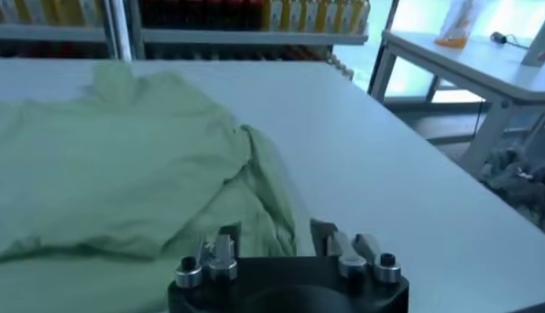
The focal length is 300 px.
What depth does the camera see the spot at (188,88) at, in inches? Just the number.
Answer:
19.7
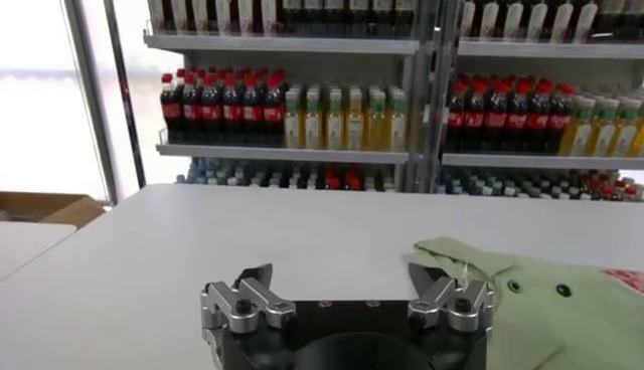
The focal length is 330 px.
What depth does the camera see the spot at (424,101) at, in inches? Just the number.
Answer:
40.0
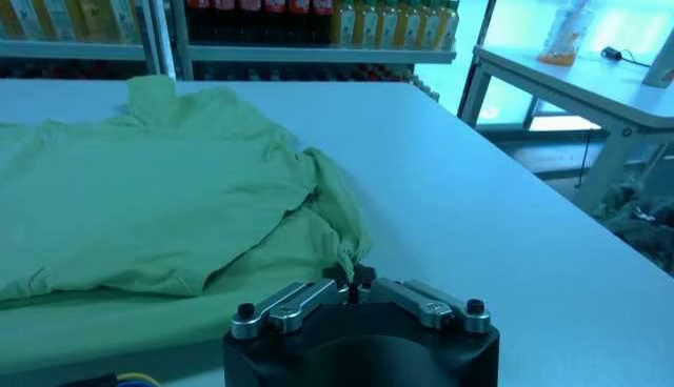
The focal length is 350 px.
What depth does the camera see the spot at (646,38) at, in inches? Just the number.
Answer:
73.8
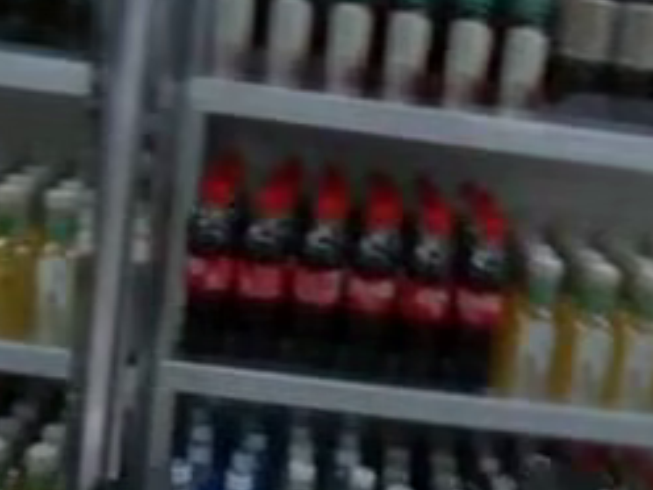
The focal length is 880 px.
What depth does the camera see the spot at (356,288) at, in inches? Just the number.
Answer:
44.1
